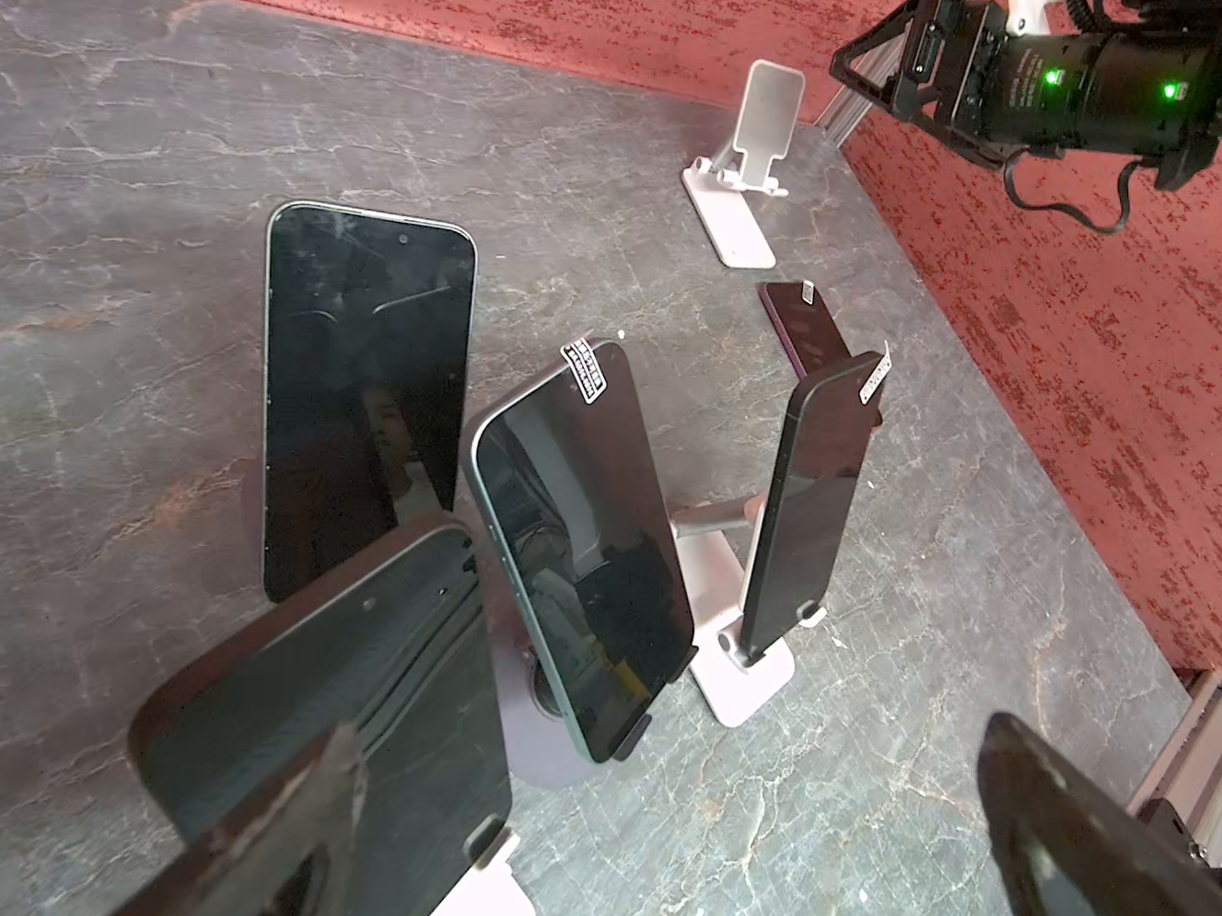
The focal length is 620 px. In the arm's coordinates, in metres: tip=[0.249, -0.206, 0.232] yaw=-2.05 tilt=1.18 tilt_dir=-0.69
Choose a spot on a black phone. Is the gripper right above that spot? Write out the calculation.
Black phone: pixel (828, 427)
Going straight down, the gripper lands at: (446, 842)
Offset right in the picture ≈ 0.120 m
Offset up in the picture ≈ 0.142 m
Picture right, in the arm's axes = (cos(yaw), sin(yaw)) = (cos(-2.05), sin(-2.05)) = (-0.461, -0.887)
Picture up, in the arm's axes = (-sin(yaw), cos(yaw)) = (0.887, -0.461)
Move = offset right × picture right + offset up × picture up = 0.120 × (-0.461, -0.887) + 0.142 × (0.887, -0.461) = (0.071, -0.172) m
Goal = tip + move = (0.249, -0.206) + (0.071, -0.172) = (0.320, -0.378) m
Length of the move = √(0.071² + (-0.172)²) = 0.186 m
Lined up (within 0.02 m)? 0.186 ≥ 0.02, so no
